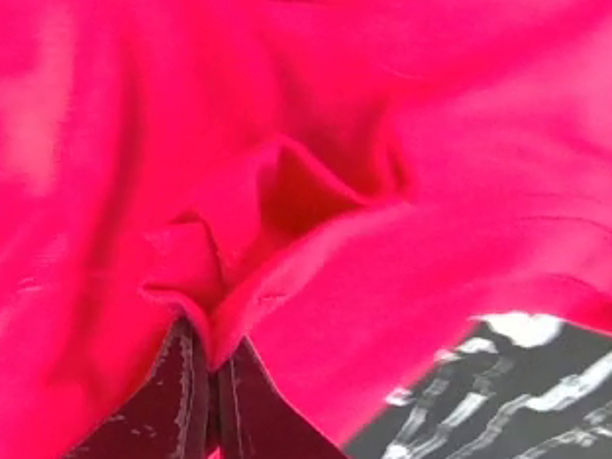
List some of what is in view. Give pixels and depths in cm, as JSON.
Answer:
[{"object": "pink t-shirt", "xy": [234, 216], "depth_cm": 16.7}]

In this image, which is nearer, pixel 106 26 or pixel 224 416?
pixel 224 416

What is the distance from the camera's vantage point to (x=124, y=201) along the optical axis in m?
0.174

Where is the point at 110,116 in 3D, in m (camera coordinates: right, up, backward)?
(-0.043, 0.025, -0.165)

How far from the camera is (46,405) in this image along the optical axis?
178 mm

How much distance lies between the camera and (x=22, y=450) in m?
0.180

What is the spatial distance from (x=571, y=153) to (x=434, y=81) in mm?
52

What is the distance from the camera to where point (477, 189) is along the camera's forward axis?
0.218m

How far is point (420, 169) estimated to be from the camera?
0.204 meters

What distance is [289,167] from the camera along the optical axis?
182 millimetres

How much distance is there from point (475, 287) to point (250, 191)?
8.5cm

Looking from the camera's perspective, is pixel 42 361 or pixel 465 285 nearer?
pixel 42 361

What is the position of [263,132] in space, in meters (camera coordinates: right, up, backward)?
(-0.010, 0.023, -0.184)

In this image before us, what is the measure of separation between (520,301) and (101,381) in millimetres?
134

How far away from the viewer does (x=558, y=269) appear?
0.244m

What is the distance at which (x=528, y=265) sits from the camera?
0.769 ft
